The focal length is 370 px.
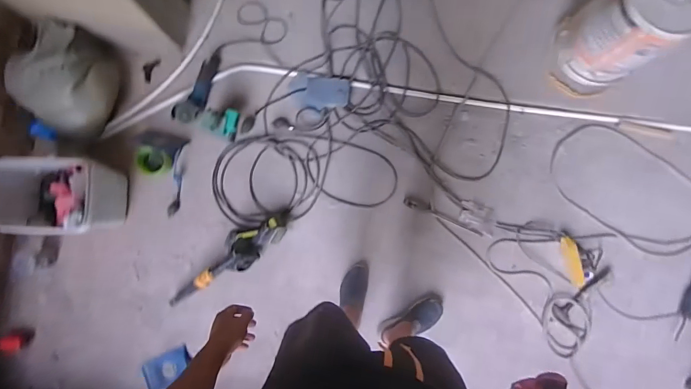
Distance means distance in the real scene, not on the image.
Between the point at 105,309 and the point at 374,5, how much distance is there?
1.726 m

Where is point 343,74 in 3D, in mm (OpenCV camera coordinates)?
(-7, -489, 1503)

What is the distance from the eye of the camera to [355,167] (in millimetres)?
1511

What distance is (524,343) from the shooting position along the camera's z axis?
4.678 ft

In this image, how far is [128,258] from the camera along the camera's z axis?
1518 mm

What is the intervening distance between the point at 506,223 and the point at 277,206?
3.021 ft

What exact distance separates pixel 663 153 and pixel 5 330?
2784 millimetres

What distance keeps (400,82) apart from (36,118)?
1.469 metres

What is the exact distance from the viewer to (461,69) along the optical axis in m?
1.497

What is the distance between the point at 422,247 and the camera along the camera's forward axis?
58.54 inches

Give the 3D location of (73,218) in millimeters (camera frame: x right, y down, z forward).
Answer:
(-972, 86, 1288)

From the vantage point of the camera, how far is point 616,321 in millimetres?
1411

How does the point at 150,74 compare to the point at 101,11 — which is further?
the point at 150,74

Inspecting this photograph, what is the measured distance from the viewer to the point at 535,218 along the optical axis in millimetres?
1471

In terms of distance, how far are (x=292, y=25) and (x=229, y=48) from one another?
0.904 ft

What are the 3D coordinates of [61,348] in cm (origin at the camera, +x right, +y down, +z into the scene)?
(-122.9, 66.5, 155.4)

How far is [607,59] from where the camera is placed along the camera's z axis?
128.9 cm

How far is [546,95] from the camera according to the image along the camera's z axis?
1.547 meters

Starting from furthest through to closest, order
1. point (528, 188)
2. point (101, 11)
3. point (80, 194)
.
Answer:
point (528, 188)
point (80, 194)
point (101, 11)

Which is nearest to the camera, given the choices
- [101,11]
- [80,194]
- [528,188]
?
[101,11]

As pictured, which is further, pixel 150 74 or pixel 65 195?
pixel 150 74

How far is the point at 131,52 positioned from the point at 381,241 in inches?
48.90

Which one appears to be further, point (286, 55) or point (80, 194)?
point (286, 55)
